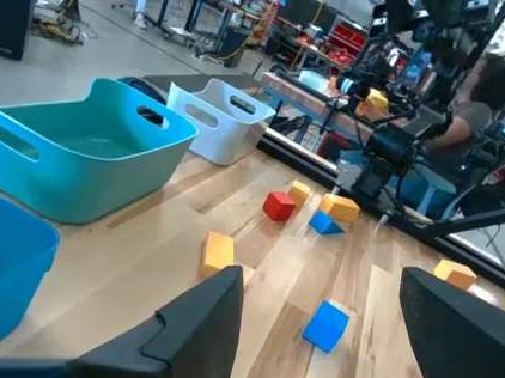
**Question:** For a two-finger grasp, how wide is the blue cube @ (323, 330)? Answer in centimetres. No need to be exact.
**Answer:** It's about 3 centimetres across.

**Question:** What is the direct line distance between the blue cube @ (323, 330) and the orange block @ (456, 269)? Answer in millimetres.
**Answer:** I get 360 millimetres.

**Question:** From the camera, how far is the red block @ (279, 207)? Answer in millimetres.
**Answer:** I'd estimate 532 millimetres.

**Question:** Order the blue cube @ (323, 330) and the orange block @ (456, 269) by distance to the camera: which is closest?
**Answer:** The blue cube, by the look of it.

